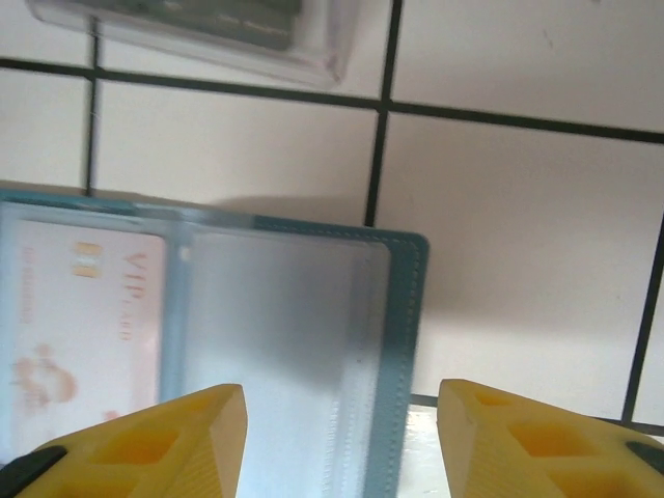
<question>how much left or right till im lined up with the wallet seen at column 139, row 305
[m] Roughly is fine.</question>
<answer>0.07 left</answer>
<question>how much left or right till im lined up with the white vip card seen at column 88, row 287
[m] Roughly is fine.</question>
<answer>0.09 left</answer>
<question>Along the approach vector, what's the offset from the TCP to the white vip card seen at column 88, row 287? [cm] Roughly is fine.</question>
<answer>5</answer>
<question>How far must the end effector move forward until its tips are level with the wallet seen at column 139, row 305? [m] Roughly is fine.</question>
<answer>0.05</answer>
